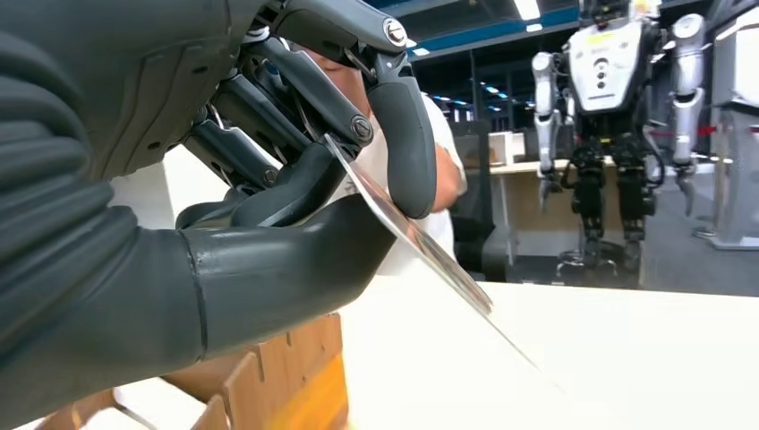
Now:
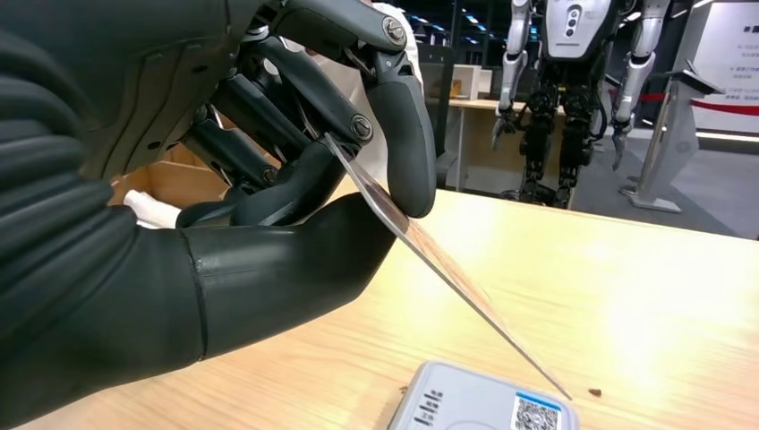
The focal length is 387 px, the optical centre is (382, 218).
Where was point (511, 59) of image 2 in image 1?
[543, 120]
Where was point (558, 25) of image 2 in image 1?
[586, 80]
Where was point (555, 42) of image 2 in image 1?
[587, 96]
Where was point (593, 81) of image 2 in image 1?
[638, 127]
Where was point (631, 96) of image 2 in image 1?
[686, 135]
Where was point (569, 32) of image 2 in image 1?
[600, 85]
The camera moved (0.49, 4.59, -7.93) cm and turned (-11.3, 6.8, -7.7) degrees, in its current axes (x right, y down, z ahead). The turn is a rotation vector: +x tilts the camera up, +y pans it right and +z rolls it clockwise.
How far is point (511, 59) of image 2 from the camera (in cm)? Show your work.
Same point in image 1: (543, 120)
Lens distortion: small
Corrected for the turn = (543, 120) rotated by (11.3, -6.8, 7.7) degrees = (517, 61)
Shift in x = 517 − 511 = 6 px, too small to triangulate
Depth ≈ 193.1 cm
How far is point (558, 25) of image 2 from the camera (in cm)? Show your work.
Same point in image 1: (586, 80)
Lens distortion: small
Corrected for the turn = (586, 80) rotated by (11.3, -6.8, 7.7) degrees = (567, 25)
Shift in x = 567 − 558 = 9 px, too small to triangulate
Depth ≈ 170.4 cm
